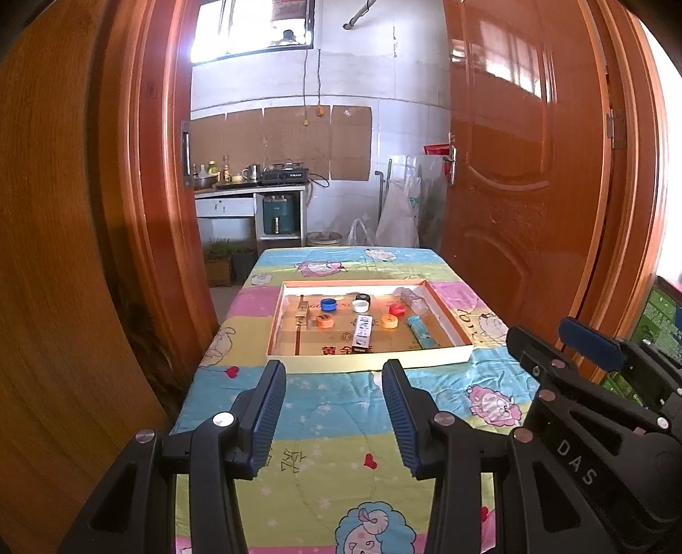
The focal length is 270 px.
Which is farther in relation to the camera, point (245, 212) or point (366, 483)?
point (245, 212)

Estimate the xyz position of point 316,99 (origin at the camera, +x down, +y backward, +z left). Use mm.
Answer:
(-1481, -1931, 191)

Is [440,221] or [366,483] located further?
[440,221]

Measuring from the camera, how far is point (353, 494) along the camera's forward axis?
201 millimetres

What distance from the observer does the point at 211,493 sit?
0.148 feet

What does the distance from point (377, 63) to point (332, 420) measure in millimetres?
2544

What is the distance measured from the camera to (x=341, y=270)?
2.247ft

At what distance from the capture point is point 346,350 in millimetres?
402

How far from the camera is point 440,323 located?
47.2 cm

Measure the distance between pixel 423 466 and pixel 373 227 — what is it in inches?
87.72

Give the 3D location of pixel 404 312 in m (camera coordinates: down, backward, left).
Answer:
(0.064, -0.493, -0.118)

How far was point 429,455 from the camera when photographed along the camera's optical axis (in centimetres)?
6.5

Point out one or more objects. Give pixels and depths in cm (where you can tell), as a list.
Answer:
- gold lighter (302,313): 45.9 cm
- white cartoon lighter (362,333): 41.8 cm
- clear lighter (412,299)
- teal lighter (421,331): 43.1 cm
- colourful cartoon cloth (330,434): 26.9 cm
- shallow orange-rimmed cardboard tray (370,361): 35.6 cm

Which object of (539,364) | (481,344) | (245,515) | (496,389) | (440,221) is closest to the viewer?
(539,364)

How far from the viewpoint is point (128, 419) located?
0.194 m

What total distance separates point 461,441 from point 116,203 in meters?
0.351

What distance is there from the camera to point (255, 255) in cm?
199.2

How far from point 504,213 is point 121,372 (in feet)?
3.363
